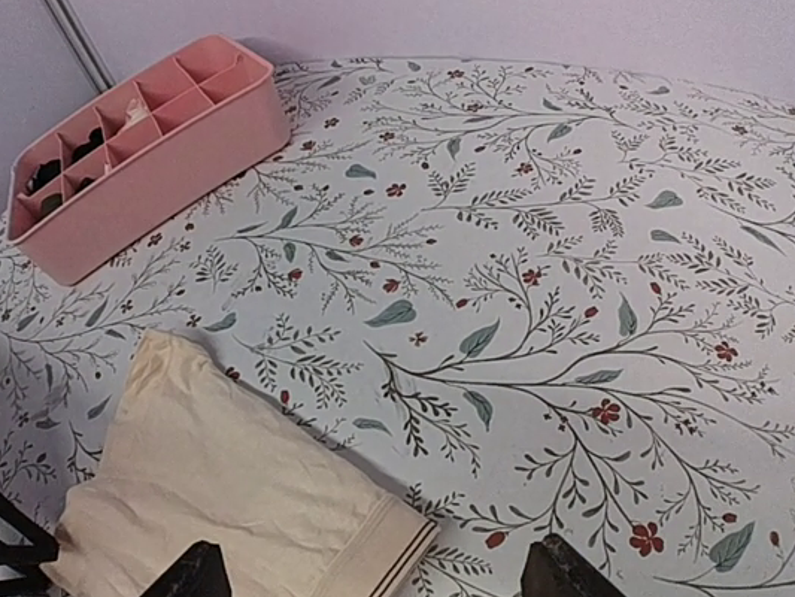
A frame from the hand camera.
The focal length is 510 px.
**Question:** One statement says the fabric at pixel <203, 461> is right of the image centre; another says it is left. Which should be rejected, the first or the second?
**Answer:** the first

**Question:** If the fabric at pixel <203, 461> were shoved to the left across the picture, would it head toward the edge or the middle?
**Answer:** the edge

